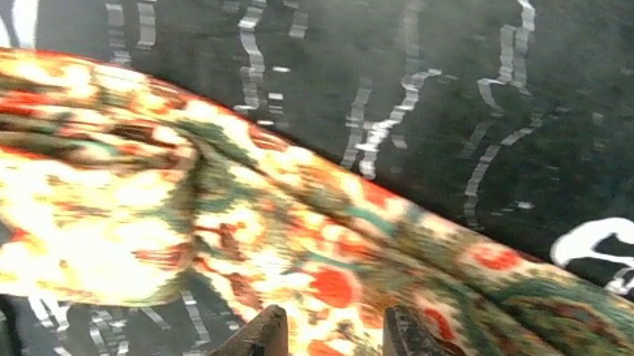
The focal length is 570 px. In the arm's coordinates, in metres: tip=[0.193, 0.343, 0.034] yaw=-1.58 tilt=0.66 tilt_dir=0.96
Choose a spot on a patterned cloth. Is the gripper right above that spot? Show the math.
Patterned cloth: pixel (146, 192)
Spot straight below the gripper: (355, 296)
Offset right in the picture ≈ -0.054 m
Offset up in the picture ≈ 0.028 m
Picture right, in the arm's axes = (cos(yaw), sin(yaw)) = (cos(-1.58), sin(-1.58)) = (-0.009, -1.000)
Picture up, in the arm's axes = (-sin(yaw), cos(yaw)) = (1.000, -0.009)
Move = offset right × picture right + offset up × picture up = -0.054 × (-0.009, -1.000) + 0.028 × (1.000, -0.009) = (0.028, 0.054) m
New position = tip + move = (0.193, 0.343) + (0.028, 0.054) = (0.221, 0.397) m
Distance to move = √(0.028² + 0.054²) = 0.061 m
Lined up (within 0.02 m)? 0.061 ≥ 0.02, so no
